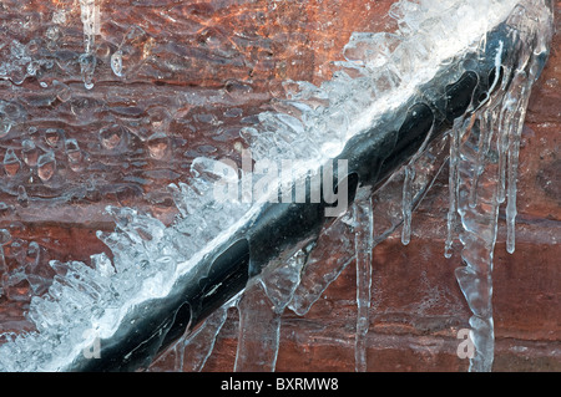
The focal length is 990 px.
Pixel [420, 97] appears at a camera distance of 1052 millimeters.
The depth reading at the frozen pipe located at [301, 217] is 1026 millimeters.
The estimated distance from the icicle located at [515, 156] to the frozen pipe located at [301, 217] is 317 millimeters.
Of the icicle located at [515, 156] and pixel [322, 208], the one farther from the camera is the icicle located at [515, 156].
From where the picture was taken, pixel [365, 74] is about 1083 millimeters away.
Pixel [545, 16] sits 1130 millimeters from the camera.
